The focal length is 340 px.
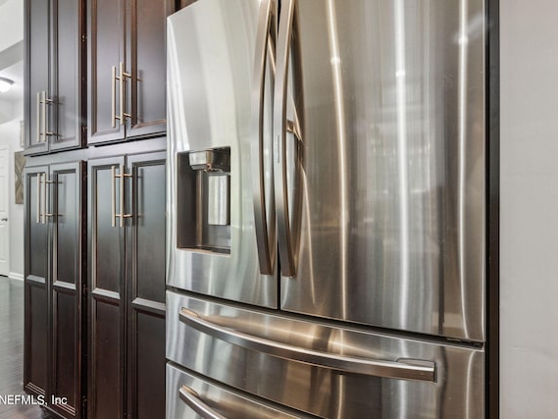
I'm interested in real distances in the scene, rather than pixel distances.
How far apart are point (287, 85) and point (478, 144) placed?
462 millimetres

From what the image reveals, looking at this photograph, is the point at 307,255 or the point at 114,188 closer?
the point at 307,255

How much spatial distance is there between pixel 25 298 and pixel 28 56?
4.94ft

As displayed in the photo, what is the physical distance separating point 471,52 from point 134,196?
1321 mm

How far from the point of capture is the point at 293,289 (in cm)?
90

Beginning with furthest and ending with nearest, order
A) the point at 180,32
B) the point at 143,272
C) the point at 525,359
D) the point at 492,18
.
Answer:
1. the point at 143,272
2. the point at 180,32
3. the point at 525,359
4. the point at 492,18

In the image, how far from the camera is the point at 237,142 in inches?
39.8

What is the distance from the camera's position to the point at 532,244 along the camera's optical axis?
2.77 feet

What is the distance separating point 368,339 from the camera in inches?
31.1

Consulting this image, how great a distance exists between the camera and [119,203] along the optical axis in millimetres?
1536

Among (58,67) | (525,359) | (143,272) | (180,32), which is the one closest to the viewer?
(525,359)

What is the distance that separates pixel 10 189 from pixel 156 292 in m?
5.97

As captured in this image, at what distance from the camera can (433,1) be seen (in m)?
0.71

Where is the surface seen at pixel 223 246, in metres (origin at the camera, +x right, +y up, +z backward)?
(-0.20, -0.14, -1.23)

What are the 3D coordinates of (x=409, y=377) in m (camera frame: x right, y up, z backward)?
(0.28, -0.36, -0.73)

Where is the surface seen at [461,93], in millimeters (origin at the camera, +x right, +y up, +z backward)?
(369, 234, -693)

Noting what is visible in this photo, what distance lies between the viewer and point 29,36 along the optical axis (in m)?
2.05

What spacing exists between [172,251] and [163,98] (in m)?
0.65

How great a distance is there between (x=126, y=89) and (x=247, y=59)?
31.1 inches

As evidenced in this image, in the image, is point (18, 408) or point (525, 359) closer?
point (525, 359)

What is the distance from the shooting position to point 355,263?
2.64 ft

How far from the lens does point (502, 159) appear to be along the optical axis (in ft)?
2.88

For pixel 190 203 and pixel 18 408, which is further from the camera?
pixel 18 408
